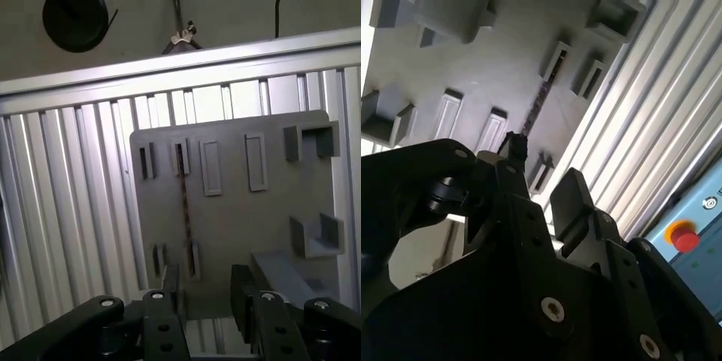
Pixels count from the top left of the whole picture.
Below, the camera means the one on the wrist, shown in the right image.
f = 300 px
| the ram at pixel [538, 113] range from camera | 300 millimeters |
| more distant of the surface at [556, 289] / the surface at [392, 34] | The surface at [392, 34] |
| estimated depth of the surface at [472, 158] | 108 millimeters |
